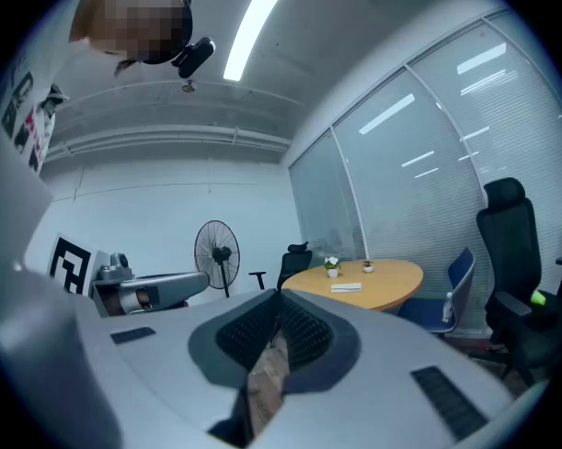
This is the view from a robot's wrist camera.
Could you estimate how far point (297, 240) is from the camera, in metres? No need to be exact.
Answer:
Point (297, 240) sits about 2.37 metres away.
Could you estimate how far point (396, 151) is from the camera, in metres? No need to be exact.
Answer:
Point (396, 151) sits about 0.92 metres away.
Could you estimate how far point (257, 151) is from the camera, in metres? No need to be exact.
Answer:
Point (257, 151) sits about 2.55 metres away.
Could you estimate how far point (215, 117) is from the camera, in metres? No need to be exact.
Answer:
Point (215, 117) sits about 2.08 metres away.
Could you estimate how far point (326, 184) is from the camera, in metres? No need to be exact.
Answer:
Point (326, 184) sits about 1.72 metres away.
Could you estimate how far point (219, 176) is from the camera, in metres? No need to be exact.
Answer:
Point (219, 176) sits about 2.13 metres away.
